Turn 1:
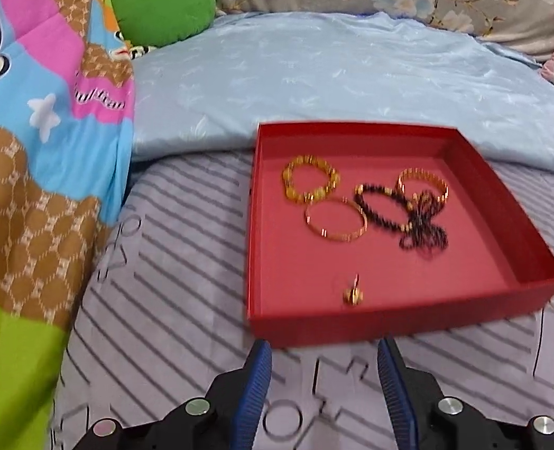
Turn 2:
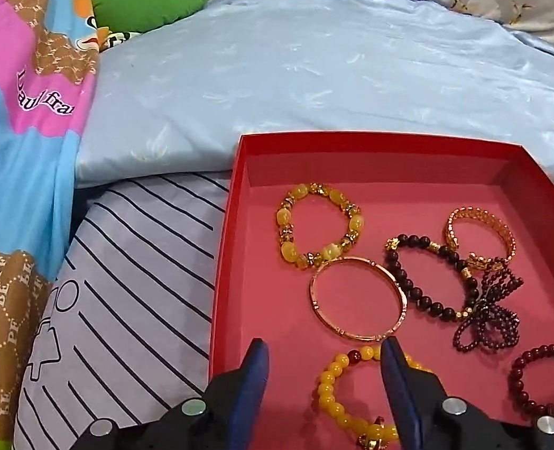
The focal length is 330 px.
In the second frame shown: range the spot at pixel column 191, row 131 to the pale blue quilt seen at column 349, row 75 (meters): 0.19
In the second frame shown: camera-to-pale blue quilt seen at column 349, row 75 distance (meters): 0.33
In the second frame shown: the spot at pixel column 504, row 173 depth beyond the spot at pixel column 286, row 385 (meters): 0.09
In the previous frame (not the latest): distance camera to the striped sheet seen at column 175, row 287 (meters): 0.25
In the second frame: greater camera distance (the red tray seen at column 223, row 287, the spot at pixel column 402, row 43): spot at pixel column 402, row 43
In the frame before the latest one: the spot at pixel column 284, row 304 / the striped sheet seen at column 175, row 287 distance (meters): 0.09
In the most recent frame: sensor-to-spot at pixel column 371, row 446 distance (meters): 0.12
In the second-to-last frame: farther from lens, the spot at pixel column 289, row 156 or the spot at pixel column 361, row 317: spot at pixel column 289, row 156
